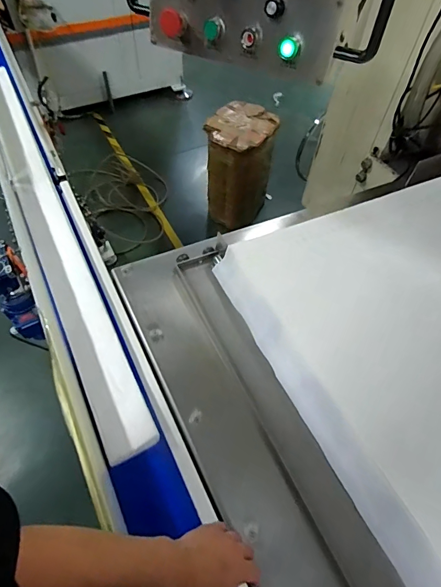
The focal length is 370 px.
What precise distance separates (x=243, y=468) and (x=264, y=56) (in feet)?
2.251

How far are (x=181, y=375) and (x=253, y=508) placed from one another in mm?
261

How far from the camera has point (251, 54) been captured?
1.909 feet

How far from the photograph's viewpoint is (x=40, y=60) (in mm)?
2052

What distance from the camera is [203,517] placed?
599 millimetres

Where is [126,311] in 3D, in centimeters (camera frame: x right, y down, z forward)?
(-20.3, 3.7, 80.2)

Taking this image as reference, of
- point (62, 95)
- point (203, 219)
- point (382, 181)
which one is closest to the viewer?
point (382, 181)

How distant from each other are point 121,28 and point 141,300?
207.1cm

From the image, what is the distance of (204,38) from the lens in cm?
59.4

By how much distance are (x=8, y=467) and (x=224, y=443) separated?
1074 mm

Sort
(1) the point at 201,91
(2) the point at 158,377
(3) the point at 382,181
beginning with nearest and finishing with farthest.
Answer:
(2) the point at 158,377 → (3) the point at 382,181 → (1) the point at 201,91

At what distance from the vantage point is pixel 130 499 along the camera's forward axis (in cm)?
65.7

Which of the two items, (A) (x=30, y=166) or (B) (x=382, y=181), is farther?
(B) (x=382, y=181)

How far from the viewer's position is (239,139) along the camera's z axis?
1.542 meters

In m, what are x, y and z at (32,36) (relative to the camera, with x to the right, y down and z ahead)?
(-1.016, -1.396, 1.933)

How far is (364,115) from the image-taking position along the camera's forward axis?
48.89 inches

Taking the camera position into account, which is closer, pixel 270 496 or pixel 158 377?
pixel 270 496

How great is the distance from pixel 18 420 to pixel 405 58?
176.4 cm

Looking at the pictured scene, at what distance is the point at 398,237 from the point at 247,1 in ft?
2.277

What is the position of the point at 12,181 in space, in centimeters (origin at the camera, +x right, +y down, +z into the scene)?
(-55.1, -30.1, 97.0)

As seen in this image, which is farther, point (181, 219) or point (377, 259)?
point (181, 219)

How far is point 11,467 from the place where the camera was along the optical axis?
4.447 feet

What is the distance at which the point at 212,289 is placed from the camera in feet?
2.800
